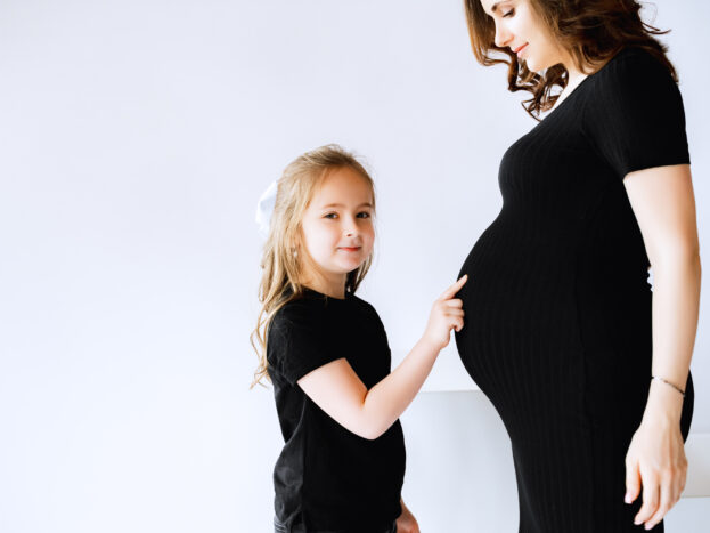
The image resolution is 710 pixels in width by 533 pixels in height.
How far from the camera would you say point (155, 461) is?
187cm

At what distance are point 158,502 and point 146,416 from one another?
263 millimetres

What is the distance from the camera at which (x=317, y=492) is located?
3.33 feet

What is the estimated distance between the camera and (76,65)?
6.28ft

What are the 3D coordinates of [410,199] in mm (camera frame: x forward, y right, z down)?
(1890, 170, -205)

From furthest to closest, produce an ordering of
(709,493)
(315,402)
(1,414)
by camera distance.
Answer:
(1,414) → (709,493) → (315,402)

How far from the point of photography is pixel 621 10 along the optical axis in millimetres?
853

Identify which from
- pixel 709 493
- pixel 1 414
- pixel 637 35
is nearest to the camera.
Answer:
pixel 637 35

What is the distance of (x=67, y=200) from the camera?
1.90 meters

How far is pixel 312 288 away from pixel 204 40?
117 cm

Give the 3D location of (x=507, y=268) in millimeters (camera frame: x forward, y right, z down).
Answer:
(891, 218, 3)

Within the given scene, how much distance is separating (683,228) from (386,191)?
1226 mm

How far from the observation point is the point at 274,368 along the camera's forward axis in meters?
1.07

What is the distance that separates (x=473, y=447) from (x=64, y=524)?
1282 millimetres

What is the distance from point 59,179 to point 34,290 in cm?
35

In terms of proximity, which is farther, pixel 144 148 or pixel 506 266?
pixel 144 148

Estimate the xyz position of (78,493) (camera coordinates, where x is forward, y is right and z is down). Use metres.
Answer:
(1.86, -0.84, 0.69)

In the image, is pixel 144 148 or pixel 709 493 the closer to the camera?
pixel 709 493

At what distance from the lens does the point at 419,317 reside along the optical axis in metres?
1.85

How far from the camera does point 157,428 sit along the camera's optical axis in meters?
1.87

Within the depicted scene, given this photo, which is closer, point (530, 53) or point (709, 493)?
point (530, 53)

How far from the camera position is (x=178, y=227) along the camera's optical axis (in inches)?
74.6

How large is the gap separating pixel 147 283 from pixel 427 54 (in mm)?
1113
